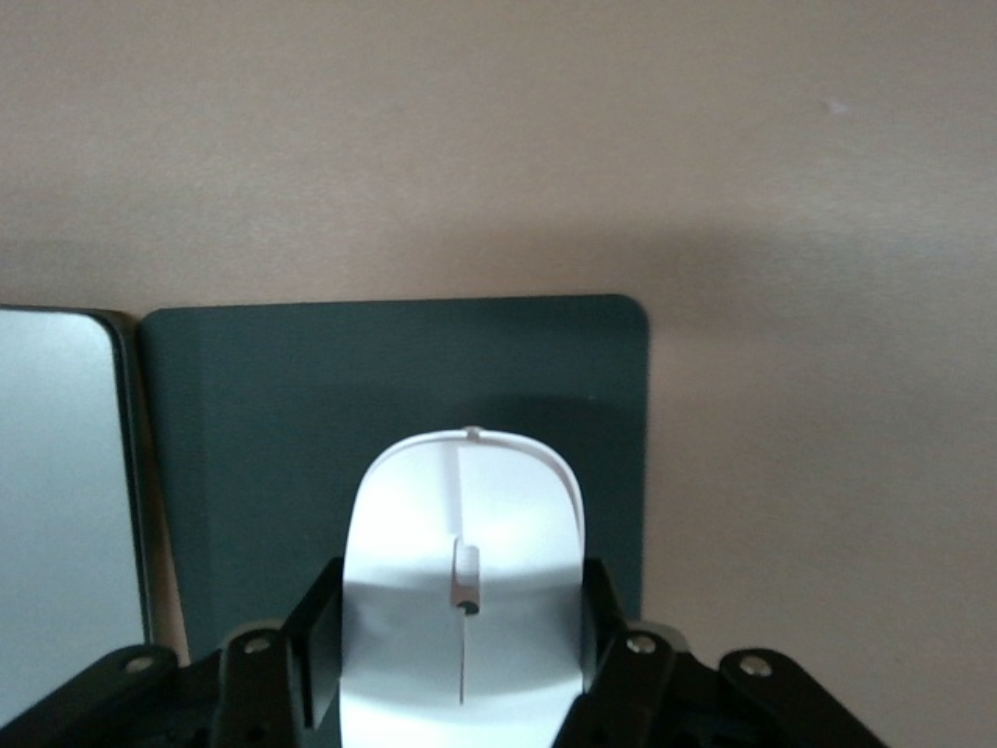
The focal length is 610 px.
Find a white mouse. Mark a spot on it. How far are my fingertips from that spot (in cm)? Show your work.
Where the fingertips would meet: at (465, 609), depth ≈ 16.4 cm
White mouse: at (465, 544), depth ≈ 14.1 cm
Ahead = object depth - fingertip depth = 14.1 - 16.4 = -2.3 cm
Right of the fingertips ≈ 0.1 cm
Down from the fingertips ≈ -2.4 cm
Straight-line distance = √(ahead² + right² + down²) = √((-2.3)² + 0.1² + (-2.4)²) = 3.3 cm
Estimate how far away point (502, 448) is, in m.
0.142
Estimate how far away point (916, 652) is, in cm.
21.1
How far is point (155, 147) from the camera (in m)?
0.175
